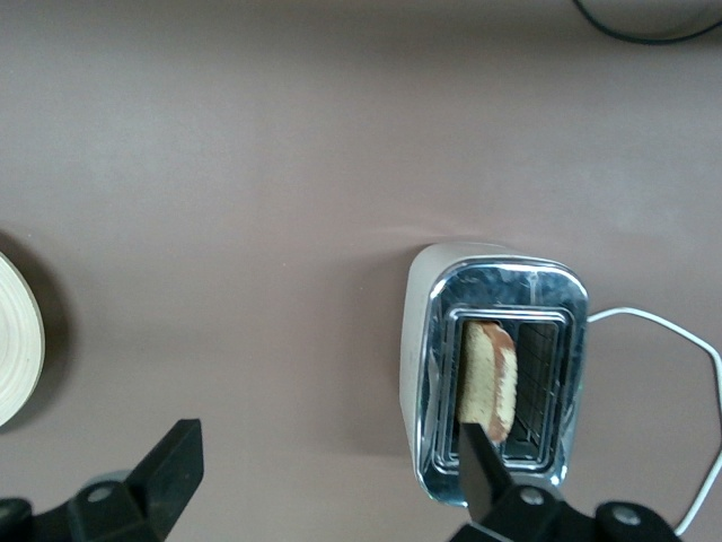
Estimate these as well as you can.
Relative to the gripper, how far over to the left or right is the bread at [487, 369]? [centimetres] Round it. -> 12 centimetres to the right
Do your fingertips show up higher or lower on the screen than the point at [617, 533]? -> Higher
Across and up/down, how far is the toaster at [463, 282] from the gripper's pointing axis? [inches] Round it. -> 4 inches to the right, then 1 inch up
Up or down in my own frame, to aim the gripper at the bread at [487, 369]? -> Down
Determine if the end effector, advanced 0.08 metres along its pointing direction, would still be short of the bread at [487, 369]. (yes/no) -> Yes
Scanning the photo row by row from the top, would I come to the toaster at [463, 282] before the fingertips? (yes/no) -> Yes
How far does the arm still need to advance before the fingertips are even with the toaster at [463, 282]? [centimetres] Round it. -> ~23 centimetres
